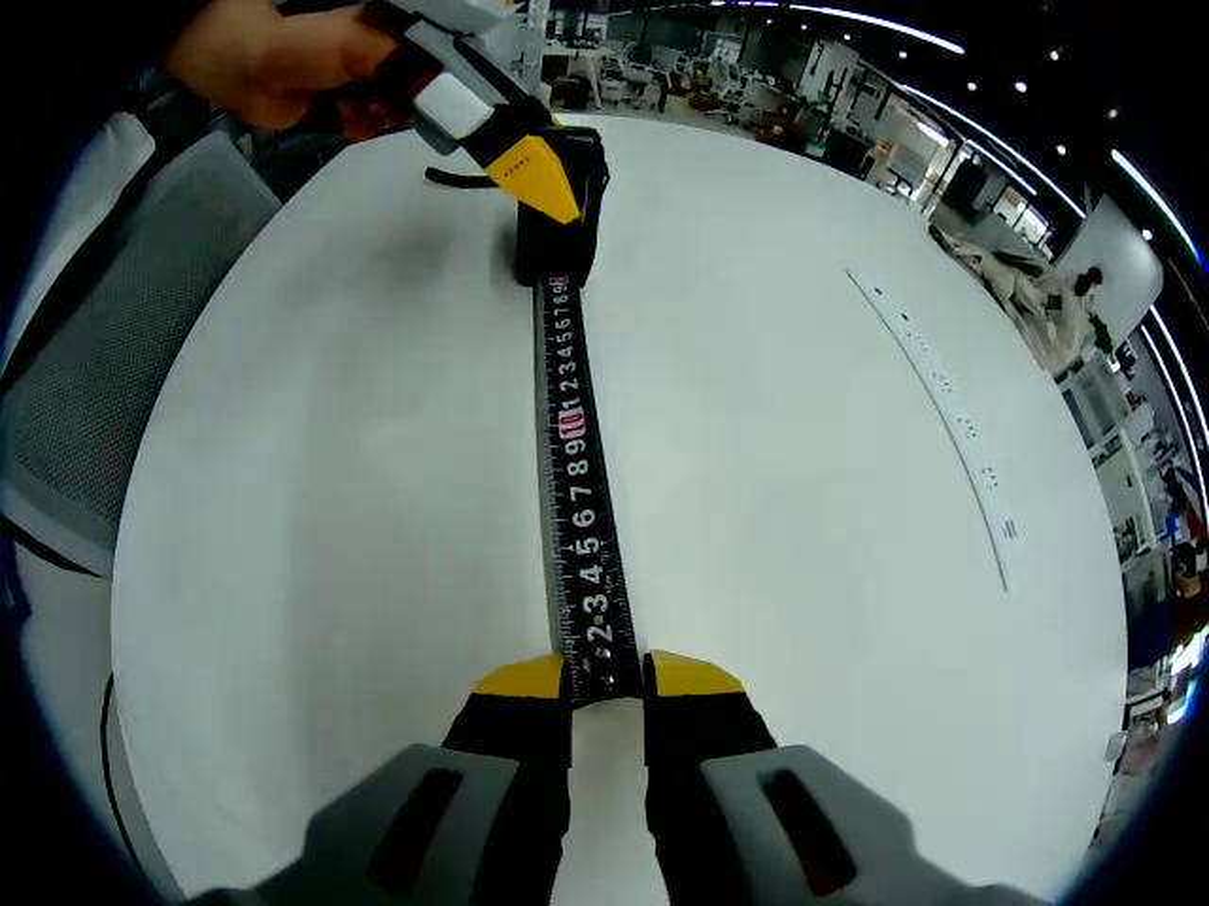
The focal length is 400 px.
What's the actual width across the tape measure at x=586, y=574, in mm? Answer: 23
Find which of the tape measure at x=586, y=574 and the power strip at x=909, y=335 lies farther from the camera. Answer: power strip
